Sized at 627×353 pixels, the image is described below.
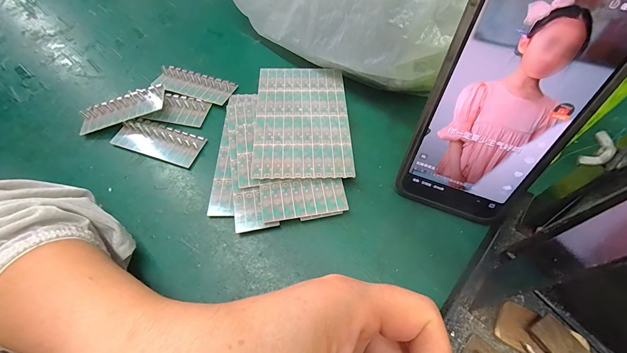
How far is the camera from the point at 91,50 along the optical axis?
1.104 ft

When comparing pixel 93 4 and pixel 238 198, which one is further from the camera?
pixel 93 4

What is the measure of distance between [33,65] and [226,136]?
25.4 centimetres

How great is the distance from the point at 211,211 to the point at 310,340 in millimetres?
148

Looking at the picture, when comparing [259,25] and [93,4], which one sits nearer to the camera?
[259,25]

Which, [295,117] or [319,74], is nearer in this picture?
[295,117]

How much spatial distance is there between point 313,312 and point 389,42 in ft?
0.637

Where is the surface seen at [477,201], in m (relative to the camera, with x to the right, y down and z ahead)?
(0.117, 0.018, 0.210)

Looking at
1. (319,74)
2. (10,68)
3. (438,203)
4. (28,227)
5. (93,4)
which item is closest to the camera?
(28,227)

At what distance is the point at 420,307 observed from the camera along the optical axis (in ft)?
0.409

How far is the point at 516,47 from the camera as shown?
147mm

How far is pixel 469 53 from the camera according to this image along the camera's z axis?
0.512 ft

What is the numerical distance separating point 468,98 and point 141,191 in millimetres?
247

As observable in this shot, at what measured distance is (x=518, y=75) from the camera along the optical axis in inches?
6.05

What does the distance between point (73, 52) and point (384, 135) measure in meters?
0.359

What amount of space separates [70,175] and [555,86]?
348mm

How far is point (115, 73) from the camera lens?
0.318m

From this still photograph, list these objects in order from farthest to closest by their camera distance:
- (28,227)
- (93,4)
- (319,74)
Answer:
(93,4)
(319,74)
(28,227)

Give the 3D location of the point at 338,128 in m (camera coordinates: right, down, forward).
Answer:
(0.022, -0.042, 0.254)

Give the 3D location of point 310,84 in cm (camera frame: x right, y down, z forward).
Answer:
(-0.3, -8.8, 28.3)

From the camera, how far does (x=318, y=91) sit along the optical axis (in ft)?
0.911

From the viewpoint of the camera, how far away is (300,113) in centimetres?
26.2

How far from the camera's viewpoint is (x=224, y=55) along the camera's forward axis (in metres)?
0.333
